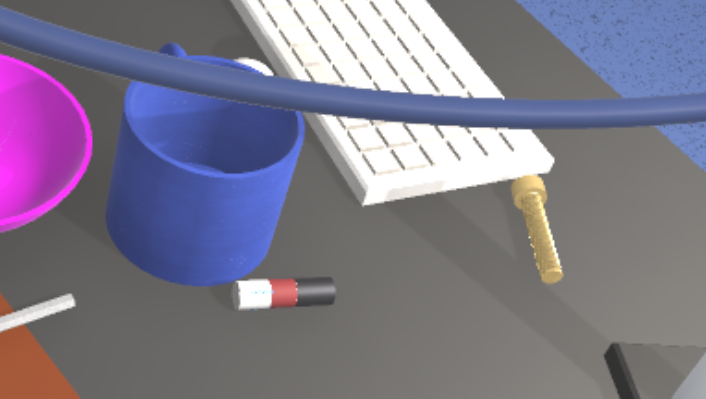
The battery at column 283, row 292 is how far from the camera? (Unit: cm)
=> 57.6 cm
So is the mug at column 193, row 205 further from the camera than 100 cm, would you say? True or false?
=> false
Between the point at column 653, row 122 and the point at column 69, row 178, how much farther out is the latter? (Unit: cm)
=> 14.4 cm
What's the distance from my viewpoint to the point at column 6, row 109? (Unit: cm)
=> 61.3 cm
